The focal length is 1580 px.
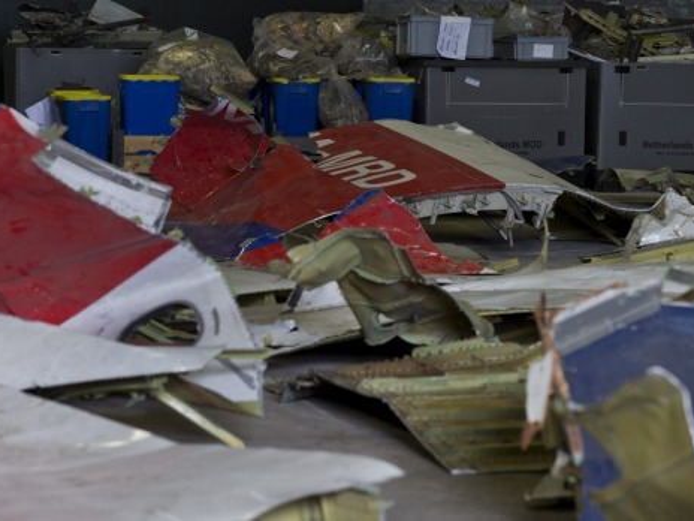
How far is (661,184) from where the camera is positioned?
10.0 meters

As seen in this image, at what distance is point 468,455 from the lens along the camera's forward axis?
162 inches

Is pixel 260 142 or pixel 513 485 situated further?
pixel 260 142

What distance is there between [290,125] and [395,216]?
443 centimetres

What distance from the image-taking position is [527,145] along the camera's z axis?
11459 millimetres

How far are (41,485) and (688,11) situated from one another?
39.8 ft

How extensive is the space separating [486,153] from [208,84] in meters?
2.96

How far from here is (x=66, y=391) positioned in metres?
4.09

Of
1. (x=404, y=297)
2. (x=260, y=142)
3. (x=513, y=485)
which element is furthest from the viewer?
(x=260, y=142)

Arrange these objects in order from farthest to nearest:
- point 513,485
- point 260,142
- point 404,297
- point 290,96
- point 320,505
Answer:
point 290,96 → point 260,142 → point 404,297 → point 513,485 → point 320,505

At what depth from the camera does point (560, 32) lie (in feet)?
38.4

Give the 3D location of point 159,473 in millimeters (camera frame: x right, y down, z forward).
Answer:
(-389, 442, 3278)

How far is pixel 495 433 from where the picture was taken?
4.11 m

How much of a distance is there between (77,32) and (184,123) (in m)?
2.95

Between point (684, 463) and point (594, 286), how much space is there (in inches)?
98.1

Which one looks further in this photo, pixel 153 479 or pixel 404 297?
pixel 404 297

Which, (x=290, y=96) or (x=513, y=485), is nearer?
(x=513, y=485)

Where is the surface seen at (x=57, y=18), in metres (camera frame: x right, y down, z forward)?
(-2.07, -1.73, 11.32)

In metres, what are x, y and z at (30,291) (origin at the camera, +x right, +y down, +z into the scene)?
(-0.84, 0.08, 4.23)

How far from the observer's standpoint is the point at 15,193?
14.6 feet

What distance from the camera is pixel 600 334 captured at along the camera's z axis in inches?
131

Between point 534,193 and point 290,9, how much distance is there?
5751 mm

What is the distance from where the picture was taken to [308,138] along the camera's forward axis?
349 inches
